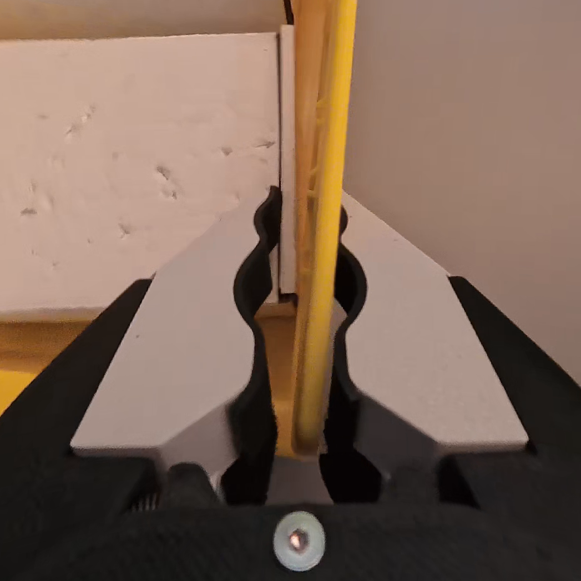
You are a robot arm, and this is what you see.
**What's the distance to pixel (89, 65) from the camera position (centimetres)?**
17.1

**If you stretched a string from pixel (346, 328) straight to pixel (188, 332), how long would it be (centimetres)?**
2.9

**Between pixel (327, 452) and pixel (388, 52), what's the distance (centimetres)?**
19.2

